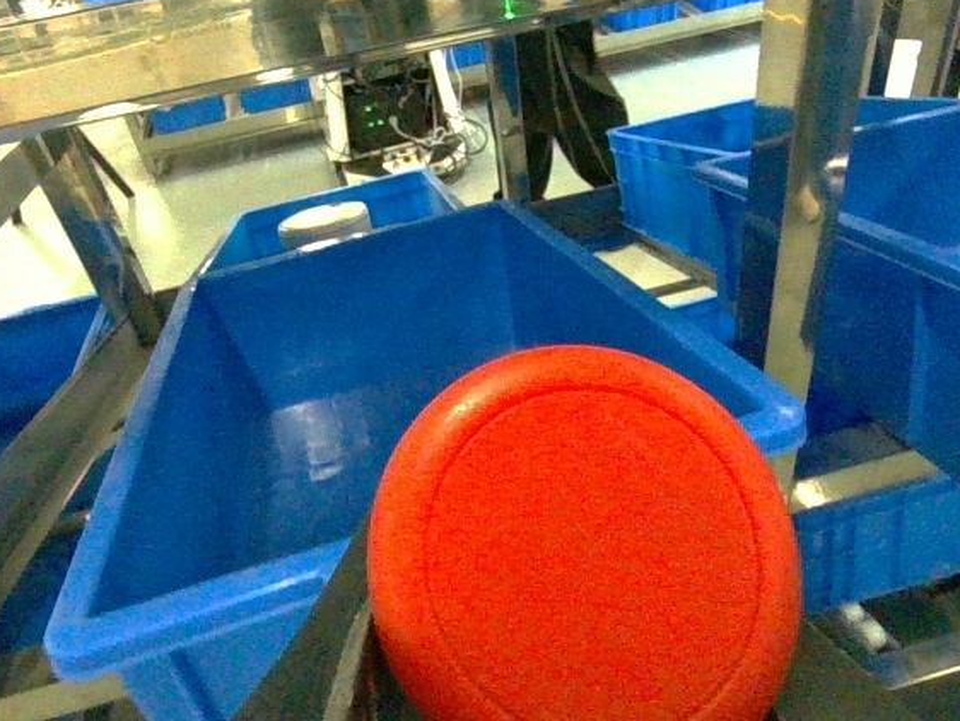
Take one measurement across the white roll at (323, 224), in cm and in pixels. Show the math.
Actual span ~ 13.8 cm
Endpoints: (279, 235), (368, 213)
Span in pixels = sqrt((368 - 279)**2 + (235 - 213)**2) = 92 px
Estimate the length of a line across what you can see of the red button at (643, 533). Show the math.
Actual span ~ 4.0 cm
Endpoints: (369, 533), (793, 533)
Span in pixels = 793 - 369 = 424 px
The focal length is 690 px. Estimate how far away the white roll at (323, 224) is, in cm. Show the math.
Depth = focal length * actual span / span in pixels = 690 * 13.8 / 92 = 103.5 cm
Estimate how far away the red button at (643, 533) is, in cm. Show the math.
Depth = focal length * actual span / span in pixels = 690 * 4.0 / 424 = 6.5 cm
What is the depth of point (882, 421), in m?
0.542
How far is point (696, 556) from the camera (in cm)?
6.2
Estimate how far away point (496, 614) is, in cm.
6.1
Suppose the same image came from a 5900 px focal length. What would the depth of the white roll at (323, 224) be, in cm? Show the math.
Depth = focal length * actual span / span in pixels = 5900 * 13.8 / 92 = 885.0 cm
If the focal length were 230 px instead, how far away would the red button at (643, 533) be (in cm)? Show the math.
Depth = focal length * actual span / span in pixels = 230 * 4.0 / 424 = 2.2 cm
